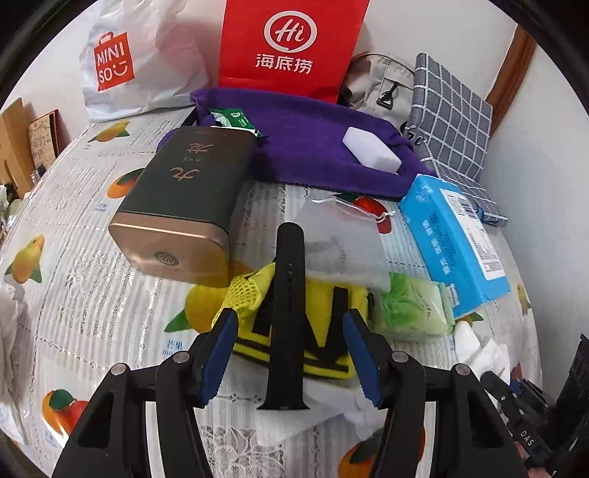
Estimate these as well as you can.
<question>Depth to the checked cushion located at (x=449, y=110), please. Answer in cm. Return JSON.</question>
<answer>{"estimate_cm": 28.4}</answer>
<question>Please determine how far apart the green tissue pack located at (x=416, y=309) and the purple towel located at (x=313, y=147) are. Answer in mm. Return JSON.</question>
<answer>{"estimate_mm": 239}</answer>
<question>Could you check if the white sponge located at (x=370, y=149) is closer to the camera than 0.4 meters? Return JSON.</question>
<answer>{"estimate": true}</answer>
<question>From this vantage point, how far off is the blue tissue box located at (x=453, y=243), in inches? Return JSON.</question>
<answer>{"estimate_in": 6.9}</answer>
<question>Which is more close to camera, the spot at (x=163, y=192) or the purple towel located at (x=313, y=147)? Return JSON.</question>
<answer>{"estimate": "spot at (x=163, y=192)"}</answer>
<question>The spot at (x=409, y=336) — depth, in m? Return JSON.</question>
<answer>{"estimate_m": 0.155}</answer>
